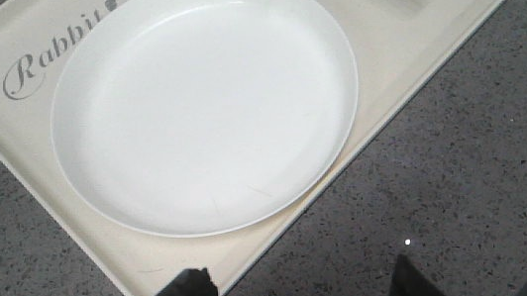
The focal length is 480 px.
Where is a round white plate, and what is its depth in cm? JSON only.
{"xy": [205, 104], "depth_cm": 30.7}
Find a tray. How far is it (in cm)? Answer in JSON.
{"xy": [403, 30], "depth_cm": 31.8}
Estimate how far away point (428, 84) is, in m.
0.302
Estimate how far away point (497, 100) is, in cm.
29.3
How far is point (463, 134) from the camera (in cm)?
28.6
